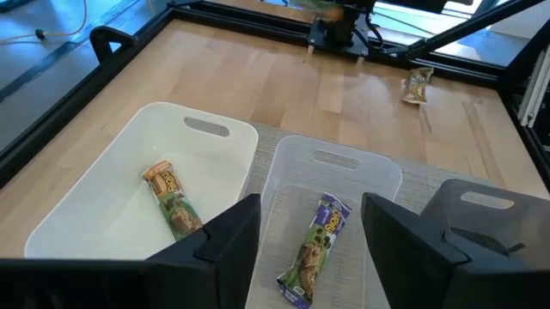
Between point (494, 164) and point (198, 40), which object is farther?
point (198, 40)

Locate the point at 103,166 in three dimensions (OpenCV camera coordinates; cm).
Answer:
(-16.9, 1.0, 26.8)

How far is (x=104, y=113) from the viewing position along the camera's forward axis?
40.6 centimetres

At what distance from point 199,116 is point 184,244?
27.7cm

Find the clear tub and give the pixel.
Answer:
(345, 179)

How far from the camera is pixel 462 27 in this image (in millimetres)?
529

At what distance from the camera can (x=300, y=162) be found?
34.1 centimetres

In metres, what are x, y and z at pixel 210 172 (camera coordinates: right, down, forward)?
(-0.088, 0.019, 0.362)

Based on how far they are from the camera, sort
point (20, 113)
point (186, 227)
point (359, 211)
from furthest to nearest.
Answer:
point (20, 113) → point (359, 211) → point (186, 227)

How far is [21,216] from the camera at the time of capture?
29.5 centimetres

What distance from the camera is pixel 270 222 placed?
33.2 centimetres

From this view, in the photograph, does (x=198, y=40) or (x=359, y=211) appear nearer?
(x=359, y=211)

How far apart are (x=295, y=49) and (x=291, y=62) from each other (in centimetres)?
5.5

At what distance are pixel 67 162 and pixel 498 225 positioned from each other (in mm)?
539

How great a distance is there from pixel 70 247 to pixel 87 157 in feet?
0.484

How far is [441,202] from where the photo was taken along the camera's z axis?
28.9cm

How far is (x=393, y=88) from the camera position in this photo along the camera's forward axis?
0.551 meters

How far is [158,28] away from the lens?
56.9cm
